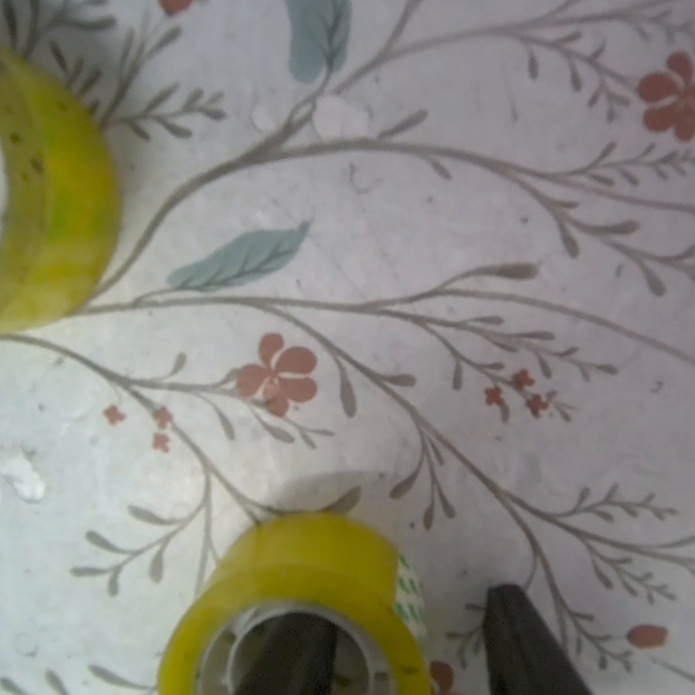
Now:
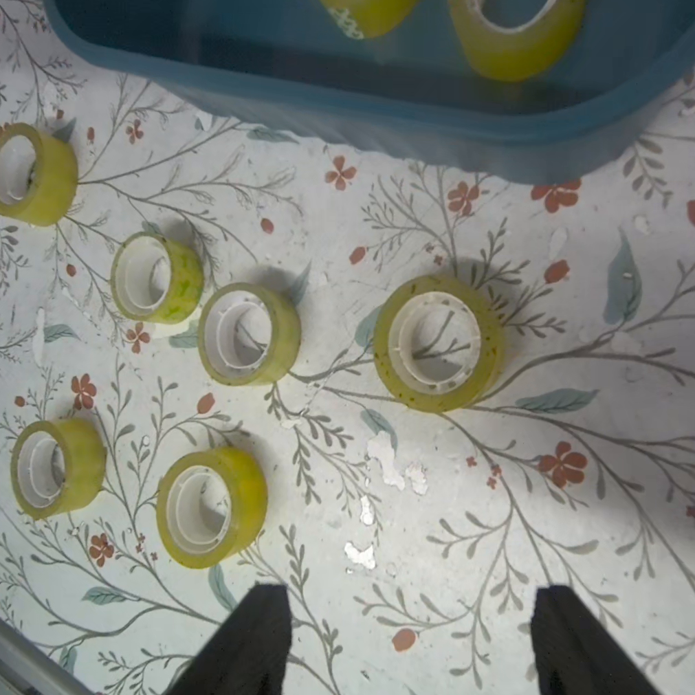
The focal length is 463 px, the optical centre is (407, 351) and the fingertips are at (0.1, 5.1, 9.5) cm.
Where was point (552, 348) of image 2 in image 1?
[209, 155]
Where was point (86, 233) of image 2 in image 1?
out of view
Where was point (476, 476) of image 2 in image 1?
[131, 437]
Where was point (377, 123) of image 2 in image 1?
out of view
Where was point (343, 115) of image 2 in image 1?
out of view
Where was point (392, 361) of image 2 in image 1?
out of view
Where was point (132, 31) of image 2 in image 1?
out of view
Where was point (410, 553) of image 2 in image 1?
[51, 607]
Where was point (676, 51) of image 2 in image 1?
out of view
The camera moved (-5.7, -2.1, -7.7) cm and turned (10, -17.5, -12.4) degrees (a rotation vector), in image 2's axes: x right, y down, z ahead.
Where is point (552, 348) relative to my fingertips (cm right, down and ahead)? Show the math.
Same point in image 1: (209, 155)
Lens distortion: small
With the camera's turn undone = (209, 155) rotated by (-10, 17.5, 12.4) degrees = (399, 235)
Shift in x = 399 - 552 = -153 px
Pixels from centre = 399 - 407 = -8 px
Depth = (focal length * move right - pixels from centre * move ahead) / shift = (463 * (-5.7) - (-8) * (-7.7)) / (-153) = (-2639.1 - 61.6) / (-153) = -2700.7 / (-153) = 17.7 cm
Right of the camera = (x - centre x) * depth / focal length = (552 - 407) * 17.7 / 463 = 5.5 cm
Down from the camera = (y - centre y) * depth / focal length = (348 - 351) * 17.7 / 463 = -0.1 cm
From the fingertips = (right, down, depth) - fingertips = (5.5, -0.1, 17.7) - (0.1, 5.1, 9.5) = (5.4, -5.2, 8.2) cm
Between the fingers? no
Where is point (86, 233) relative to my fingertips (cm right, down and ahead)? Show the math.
Same point in image 1: out of view, so can't triangulate
Depth ~ 25.9 cm
Right of the camera ~ -18.0 cm
Down from the camera ~ -6.2 cm
From the fingertips = (right, down, depth) - fingertips = (-18.0, -6.2, 25.9) - (0.1, 5.1, 9.5) = (-18.1, -11.3, 16.4) cm
Between the fingers? no
